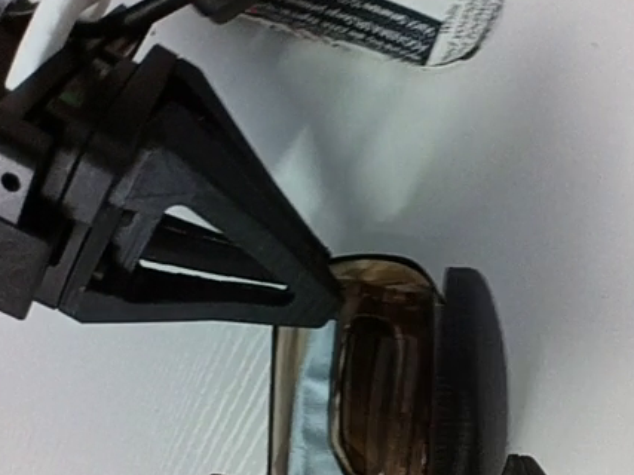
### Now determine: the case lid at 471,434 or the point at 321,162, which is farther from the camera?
The point at 321,162

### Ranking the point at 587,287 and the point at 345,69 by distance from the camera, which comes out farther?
The point at 345,69

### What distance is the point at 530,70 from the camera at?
Around 17.7 cm

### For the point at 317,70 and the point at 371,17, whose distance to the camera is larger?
The point at 317,70

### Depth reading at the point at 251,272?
Around 16.1 cm

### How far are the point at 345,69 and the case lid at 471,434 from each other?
Around 14.7 cm

